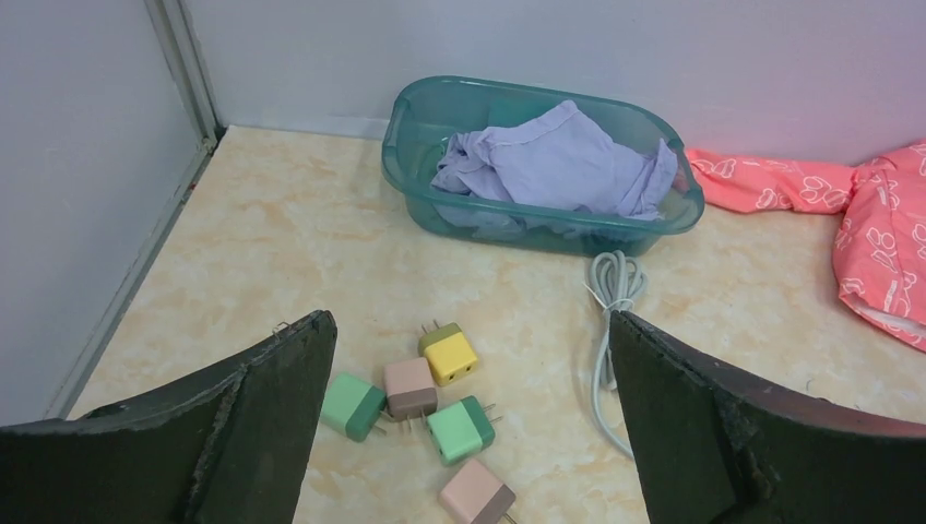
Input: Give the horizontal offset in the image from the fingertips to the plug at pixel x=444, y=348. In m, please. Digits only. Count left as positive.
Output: 0.024
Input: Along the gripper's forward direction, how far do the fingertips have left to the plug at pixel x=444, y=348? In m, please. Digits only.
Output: 0.135
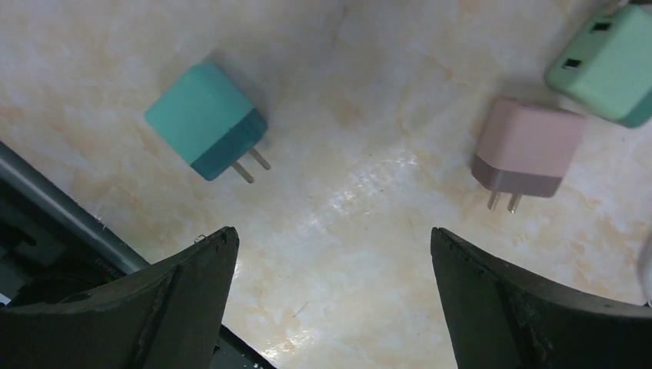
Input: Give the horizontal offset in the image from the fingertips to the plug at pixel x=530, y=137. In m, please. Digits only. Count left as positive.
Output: -0.099
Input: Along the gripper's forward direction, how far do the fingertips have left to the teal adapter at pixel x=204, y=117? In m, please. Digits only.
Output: 0.043
